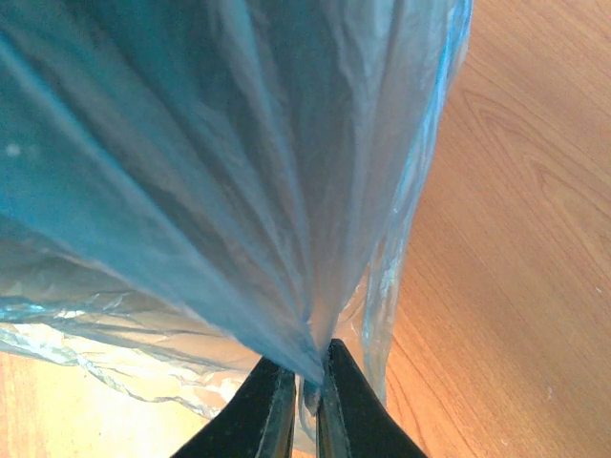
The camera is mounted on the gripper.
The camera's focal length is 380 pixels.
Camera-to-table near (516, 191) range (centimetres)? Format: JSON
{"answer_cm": 30.4}
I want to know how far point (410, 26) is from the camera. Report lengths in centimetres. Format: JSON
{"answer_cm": 33.7}
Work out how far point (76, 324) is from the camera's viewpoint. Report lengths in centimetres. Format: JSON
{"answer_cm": 25.4}
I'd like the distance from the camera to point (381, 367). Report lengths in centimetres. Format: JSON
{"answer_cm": 26.0}
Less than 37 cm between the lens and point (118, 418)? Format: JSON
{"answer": true}
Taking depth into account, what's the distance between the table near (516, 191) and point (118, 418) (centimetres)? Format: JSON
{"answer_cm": 34.7}
